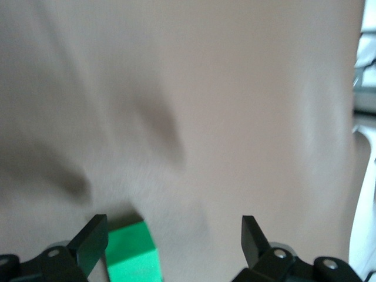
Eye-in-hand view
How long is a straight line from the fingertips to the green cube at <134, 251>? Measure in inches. 1.3 in
